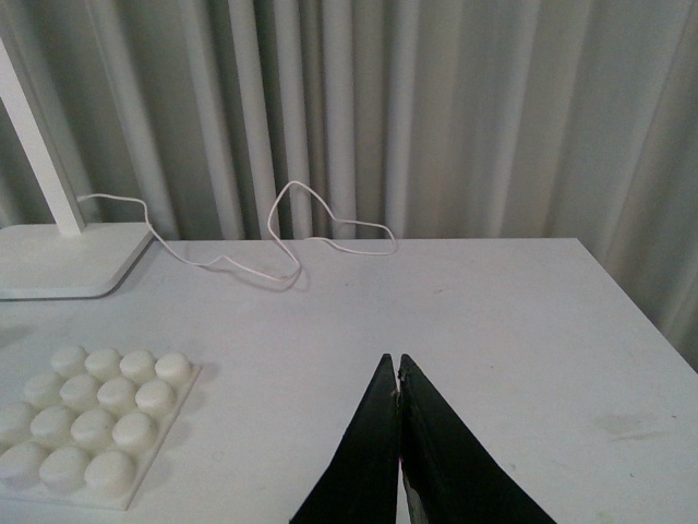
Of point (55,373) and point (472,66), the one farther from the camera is point (472,66).
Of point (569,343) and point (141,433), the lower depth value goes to point (141,433).
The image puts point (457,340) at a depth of 418 mm.
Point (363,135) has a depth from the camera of 561 mm.
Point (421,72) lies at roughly 514 mm from the camera.
